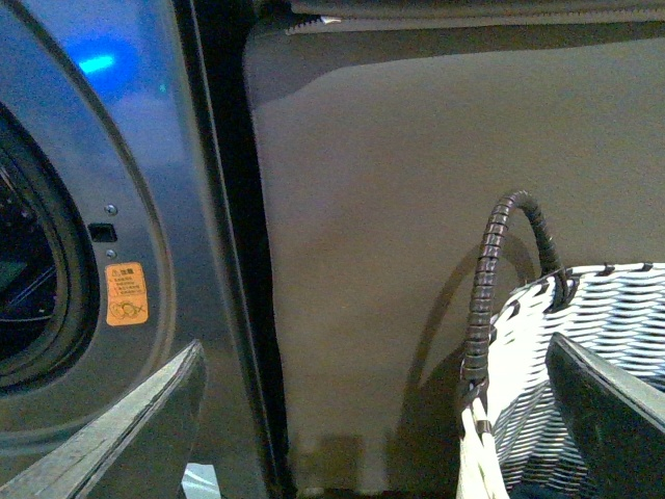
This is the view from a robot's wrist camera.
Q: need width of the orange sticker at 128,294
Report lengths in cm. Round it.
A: 3 centimeters
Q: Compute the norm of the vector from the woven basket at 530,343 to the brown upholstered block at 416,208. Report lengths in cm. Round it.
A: 13 centimeters
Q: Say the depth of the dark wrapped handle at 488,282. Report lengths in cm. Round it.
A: 19 centimeters
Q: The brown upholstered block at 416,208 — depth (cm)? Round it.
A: 30 centimeters
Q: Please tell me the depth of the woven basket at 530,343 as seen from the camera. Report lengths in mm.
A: 292 millimeters
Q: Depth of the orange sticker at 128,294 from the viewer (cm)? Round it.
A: 33 centimeters
